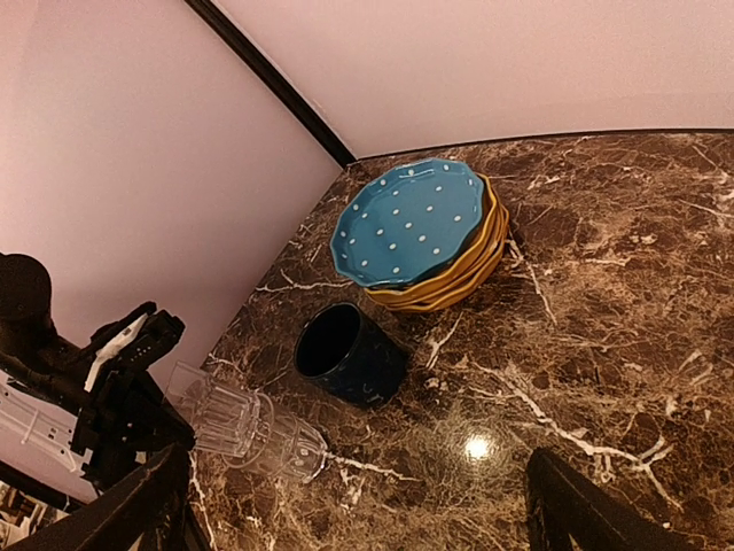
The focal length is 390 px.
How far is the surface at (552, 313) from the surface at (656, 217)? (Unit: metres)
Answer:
0.149 metres
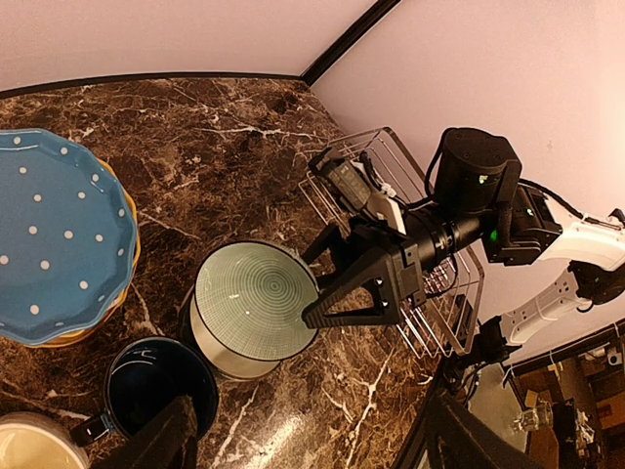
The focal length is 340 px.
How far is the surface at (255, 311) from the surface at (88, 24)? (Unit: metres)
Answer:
0.410 metres
